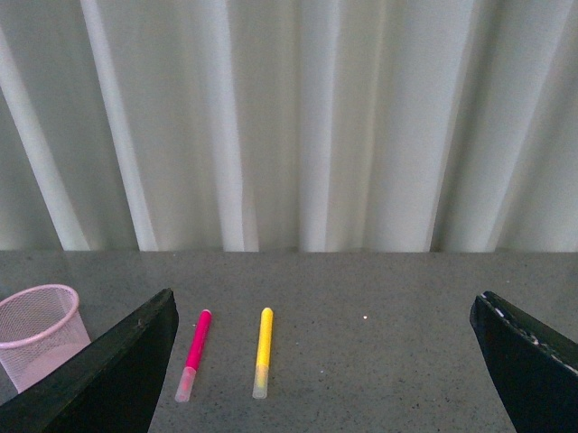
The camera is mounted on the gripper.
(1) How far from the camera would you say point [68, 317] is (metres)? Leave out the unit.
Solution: 0.373
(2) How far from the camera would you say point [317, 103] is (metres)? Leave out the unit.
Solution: 0.531
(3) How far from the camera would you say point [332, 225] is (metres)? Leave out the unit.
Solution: 0.634
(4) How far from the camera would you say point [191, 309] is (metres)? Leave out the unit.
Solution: 0.521
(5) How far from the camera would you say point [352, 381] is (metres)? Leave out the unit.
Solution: 0.414
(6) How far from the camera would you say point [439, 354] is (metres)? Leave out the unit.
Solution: 0.447
